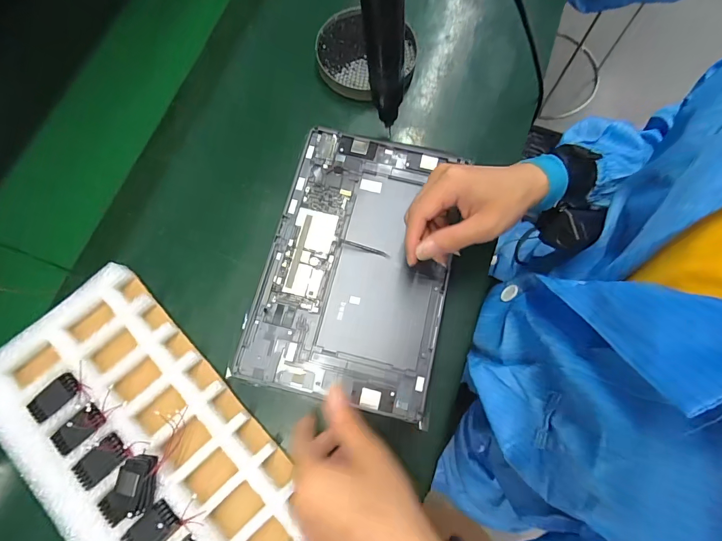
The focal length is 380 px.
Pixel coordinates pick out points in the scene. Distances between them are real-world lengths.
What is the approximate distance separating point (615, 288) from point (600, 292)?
1.0 cm

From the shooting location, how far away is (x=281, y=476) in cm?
32.9

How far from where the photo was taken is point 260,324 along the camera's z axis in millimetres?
339

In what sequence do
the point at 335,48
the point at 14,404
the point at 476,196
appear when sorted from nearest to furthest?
the point at 476,196, the point at 14,404, the point at 335,48

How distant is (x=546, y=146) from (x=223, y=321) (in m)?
1.004

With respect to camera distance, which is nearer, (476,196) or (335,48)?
(476,196)

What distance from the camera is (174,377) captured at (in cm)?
33.0

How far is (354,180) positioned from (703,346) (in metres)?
0.294

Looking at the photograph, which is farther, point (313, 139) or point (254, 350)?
point (313, 139)

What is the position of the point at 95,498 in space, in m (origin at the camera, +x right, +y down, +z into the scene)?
(-0.213, 0.183, 0.307)

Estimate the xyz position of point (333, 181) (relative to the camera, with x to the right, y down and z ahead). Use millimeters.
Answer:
(-27, -89, 379)

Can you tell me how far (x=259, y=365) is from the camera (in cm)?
32.8

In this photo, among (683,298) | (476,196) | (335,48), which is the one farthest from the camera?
(335,48)

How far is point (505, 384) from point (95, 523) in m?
0.341

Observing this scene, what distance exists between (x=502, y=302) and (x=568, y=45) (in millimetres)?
1124

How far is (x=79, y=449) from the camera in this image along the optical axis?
31.2cm

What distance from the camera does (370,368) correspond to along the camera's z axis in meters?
0.334

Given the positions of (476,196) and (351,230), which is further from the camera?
(351,230)

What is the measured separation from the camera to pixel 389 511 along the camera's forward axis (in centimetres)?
23.0

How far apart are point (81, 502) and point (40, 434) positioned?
0.065 meters

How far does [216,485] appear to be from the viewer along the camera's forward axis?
34.0cm

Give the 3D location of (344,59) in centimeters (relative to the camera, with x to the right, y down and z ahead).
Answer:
(-1.8, -24.2, 43.7)

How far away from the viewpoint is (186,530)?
297mm
